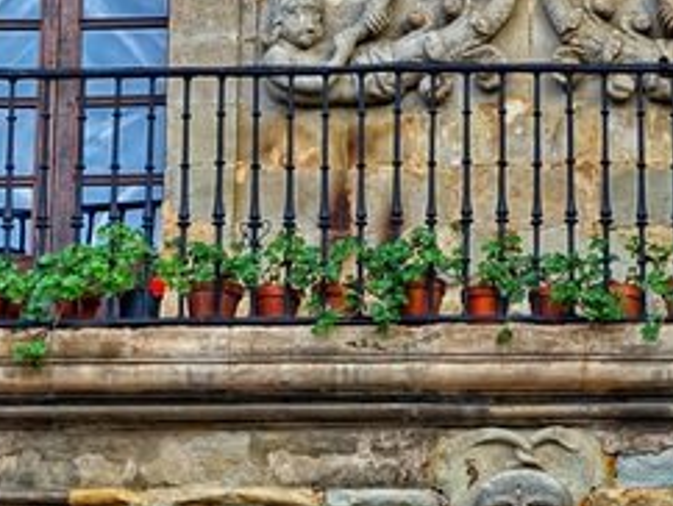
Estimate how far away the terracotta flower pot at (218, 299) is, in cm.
1026.6
